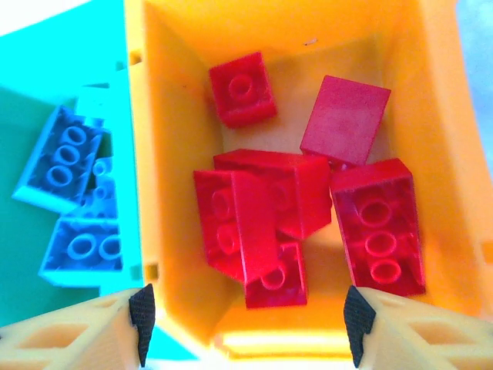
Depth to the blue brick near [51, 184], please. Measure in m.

Looks like 0.180 meters.

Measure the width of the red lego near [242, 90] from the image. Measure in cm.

Close to 3.1 centimeters.

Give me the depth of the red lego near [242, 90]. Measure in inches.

6.7 inches or so.

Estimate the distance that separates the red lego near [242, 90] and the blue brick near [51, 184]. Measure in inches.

They're about 5.0 inches apart.

